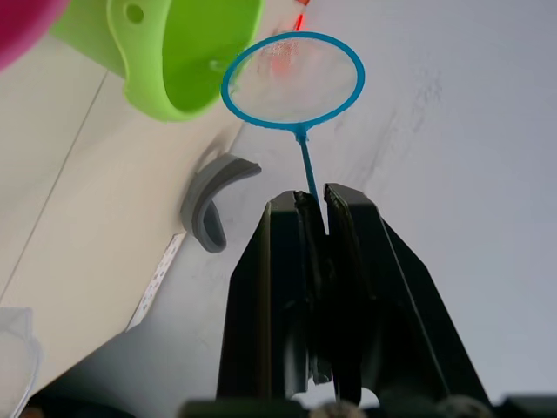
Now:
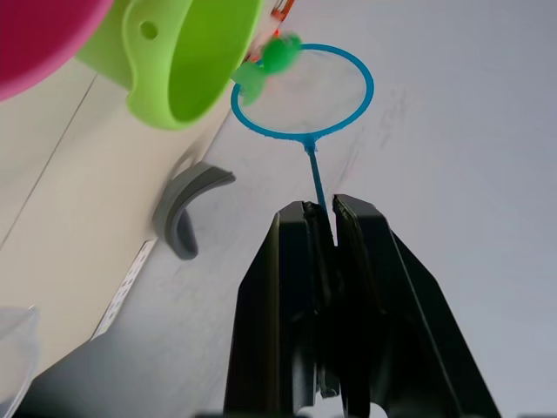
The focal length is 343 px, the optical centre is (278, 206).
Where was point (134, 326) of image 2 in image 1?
[167, 317]
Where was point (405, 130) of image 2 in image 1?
[440, 113]
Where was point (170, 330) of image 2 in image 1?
[201, 321]
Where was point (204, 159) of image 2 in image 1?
[229, 152]
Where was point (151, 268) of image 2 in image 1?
[182, 261]
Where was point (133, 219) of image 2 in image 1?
[160, 213]
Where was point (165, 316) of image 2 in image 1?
[197, 308]
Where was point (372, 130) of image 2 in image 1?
[404, 114]
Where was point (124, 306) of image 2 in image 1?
[157, 298]
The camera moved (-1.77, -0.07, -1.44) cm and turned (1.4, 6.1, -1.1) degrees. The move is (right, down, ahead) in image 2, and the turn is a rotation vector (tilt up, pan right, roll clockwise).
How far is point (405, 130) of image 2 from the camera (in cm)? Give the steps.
Same point in image 1: (440, 113)
Lens distortion: small
Without the rotation = (440, 113) rotated by (-1.4, -6.1, 1.1) degrees = (398, 128)
Shift in x = 398 - 405 = -7 px, too small to triangulate
Estimated depth ~ 67.4 cm
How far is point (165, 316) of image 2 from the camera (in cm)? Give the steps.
Same point in image 1: (197, 308)
Lens distortion: small
Without the rotation = (197, 308) rotated by (-1.4, -6.1, 1.1) degrees = (154, 319)
Shift in x = 154 - 165 = -11 px
Pixels from centre = 154 - 278 = -124 px
Depth = (focal length * move right - pixels from centre * move ahead) / shift = (343 * (-1.77) - (-124) * (-1.44)) / (-11) = (-607.11 - 178.56) / (-11) = -785.67 / (-11) = 71.4 cm
